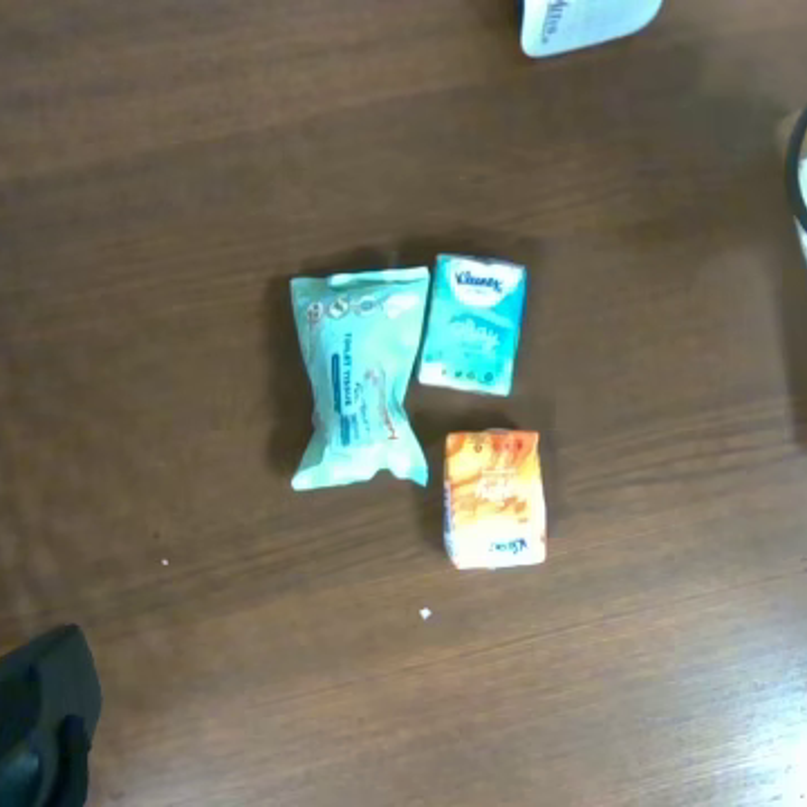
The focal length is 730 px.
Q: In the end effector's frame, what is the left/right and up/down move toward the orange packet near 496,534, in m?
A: 0.018 metres right and 0.169 metres down
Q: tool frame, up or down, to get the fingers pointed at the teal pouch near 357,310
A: down
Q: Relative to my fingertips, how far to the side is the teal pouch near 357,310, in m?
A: 0.057 metres left
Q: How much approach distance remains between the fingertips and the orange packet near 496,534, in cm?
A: 25.9 centimetres
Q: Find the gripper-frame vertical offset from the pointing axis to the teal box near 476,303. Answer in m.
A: 0.057 metres down
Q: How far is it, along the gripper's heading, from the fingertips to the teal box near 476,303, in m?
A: 0.323 metres
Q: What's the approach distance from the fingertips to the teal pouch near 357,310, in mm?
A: 305 millimetres
